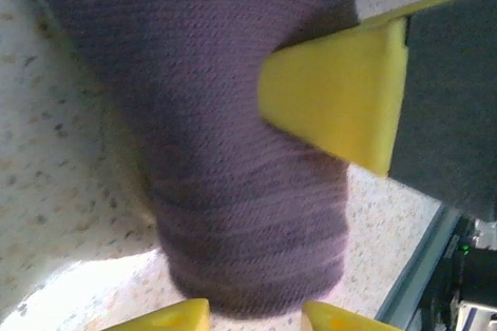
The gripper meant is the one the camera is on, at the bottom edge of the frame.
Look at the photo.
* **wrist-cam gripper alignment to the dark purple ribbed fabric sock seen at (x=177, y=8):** 1.6 centimetres left, 6.4 centimetres up.
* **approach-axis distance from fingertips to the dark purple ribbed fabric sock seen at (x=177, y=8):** 2.3 centimetres.
